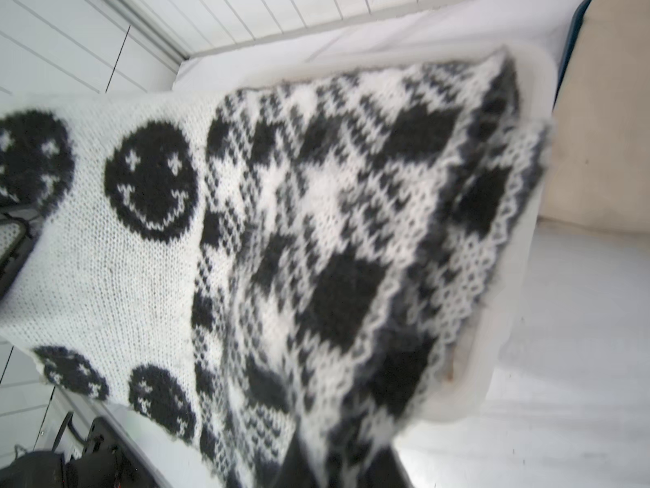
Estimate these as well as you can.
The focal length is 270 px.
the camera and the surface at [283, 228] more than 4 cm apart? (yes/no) Yes.
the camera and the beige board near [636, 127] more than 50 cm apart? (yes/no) No.
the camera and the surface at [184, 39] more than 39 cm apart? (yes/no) Yes.
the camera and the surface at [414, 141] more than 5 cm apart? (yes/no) Yes.
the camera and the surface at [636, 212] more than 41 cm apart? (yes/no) No.
